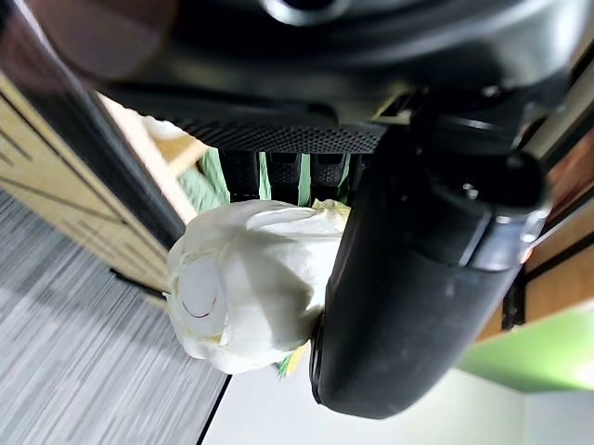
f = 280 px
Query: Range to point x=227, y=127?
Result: 73 millimeters.
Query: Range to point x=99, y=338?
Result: 1074 millimeters.
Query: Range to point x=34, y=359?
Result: 857 millimeters.
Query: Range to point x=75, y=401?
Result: 1038 millimeters.
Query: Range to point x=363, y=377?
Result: 68 millimeters.
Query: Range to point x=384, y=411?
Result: 75 millimeters.
